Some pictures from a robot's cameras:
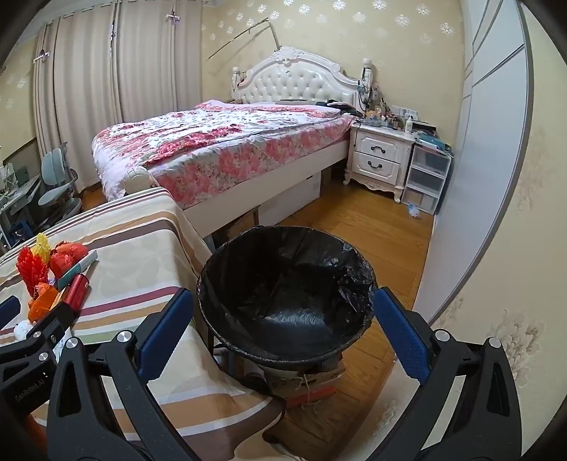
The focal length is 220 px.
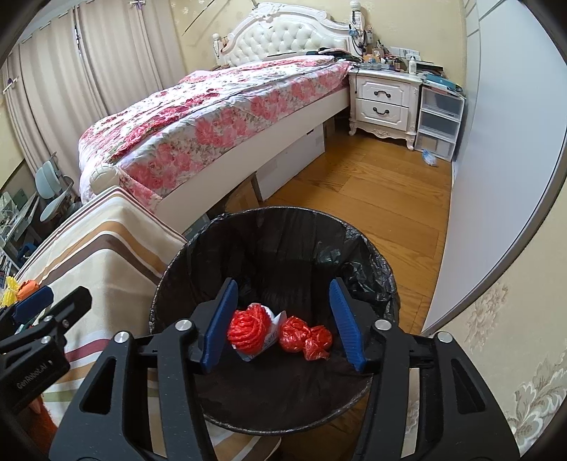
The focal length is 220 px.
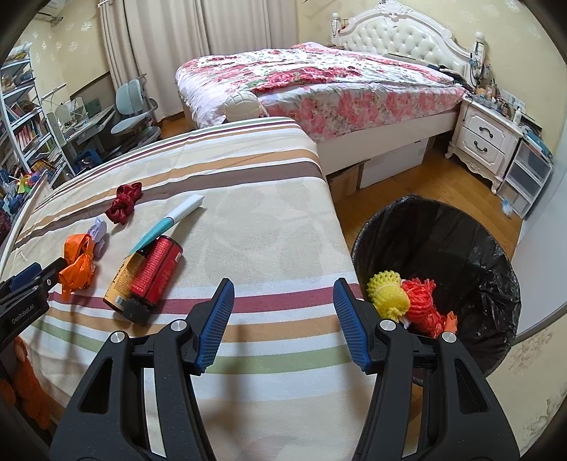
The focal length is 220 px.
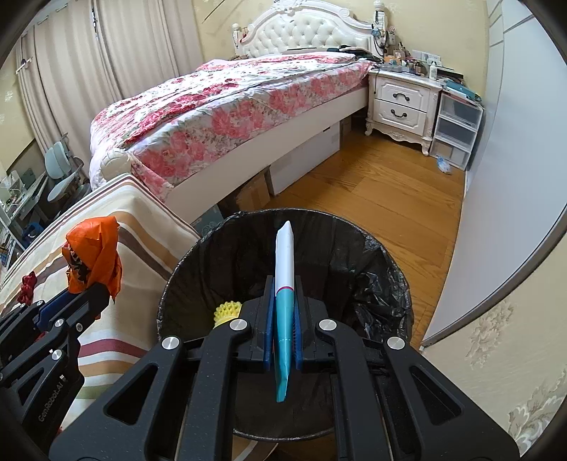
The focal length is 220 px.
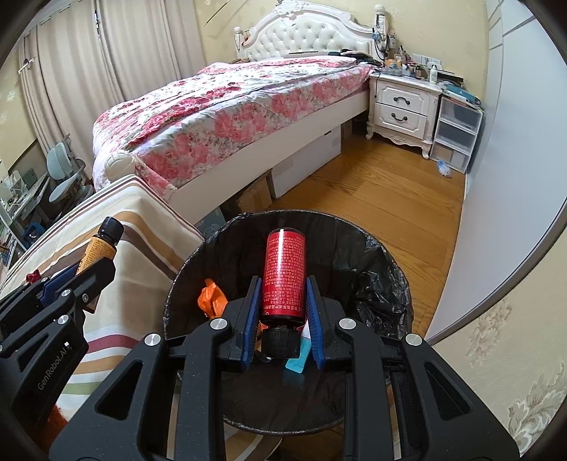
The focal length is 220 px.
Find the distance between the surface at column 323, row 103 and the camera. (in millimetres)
roughly 1022 mm

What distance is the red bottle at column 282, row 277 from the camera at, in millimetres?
roughly 110 mm

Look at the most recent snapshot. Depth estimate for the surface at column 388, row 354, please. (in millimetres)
roughly 63 mm

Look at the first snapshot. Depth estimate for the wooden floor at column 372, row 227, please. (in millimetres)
roughly 1380 mm

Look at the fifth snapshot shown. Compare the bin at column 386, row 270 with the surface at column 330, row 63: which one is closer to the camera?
the bin at column 386, row 270

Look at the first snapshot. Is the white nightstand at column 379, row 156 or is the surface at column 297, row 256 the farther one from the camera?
the white nightstand at column 379, row 156

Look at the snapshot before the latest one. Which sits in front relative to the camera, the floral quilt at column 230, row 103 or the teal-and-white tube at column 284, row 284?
the teal-and-white tube

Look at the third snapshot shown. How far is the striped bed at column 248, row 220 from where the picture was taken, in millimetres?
roughly 190 mm

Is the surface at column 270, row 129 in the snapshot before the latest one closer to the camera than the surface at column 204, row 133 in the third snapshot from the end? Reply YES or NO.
NO

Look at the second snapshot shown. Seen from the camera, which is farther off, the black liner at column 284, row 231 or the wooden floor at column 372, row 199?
the wooden floor

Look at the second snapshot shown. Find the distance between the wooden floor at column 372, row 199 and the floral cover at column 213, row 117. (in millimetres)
roughly 863 mm

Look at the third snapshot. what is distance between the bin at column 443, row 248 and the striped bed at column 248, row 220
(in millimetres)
roughly 307 mm

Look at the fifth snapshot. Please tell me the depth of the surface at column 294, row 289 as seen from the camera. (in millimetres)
roughly 107 mm

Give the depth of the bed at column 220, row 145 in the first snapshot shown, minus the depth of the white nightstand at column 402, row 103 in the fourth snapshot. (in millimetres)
-371 mm

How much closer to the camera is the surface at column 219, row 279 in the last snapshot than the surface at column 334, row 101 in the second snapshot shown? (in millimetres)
985 mm

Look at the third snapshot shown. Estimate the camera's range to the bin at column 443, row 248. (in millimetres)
roughly 285 mm

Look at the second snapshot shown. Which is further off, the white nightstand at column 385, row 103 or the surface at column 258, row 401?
the white nightstand at column 385, row 103

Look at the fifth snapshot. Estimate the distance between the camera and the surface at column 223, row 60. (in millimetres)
roughly 2383 mm

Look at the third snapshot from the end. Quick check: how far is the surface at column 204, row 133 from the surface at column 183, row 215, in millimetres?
roughly 225 mm

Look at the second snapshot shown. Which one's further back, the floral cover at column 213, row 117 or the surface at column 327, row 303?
the floral cover at column 213, row 117

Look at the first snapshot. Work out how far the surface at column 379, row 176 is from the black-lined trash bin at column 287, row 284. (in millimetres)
roughly 1538 mm

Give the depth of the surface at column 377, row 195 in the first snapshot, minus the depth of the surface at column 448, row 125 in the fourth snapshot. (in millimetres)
664 mm

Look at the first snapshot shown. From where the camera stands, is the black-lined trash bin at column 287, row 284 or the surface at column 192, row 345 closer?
the surface at column 192, row 345

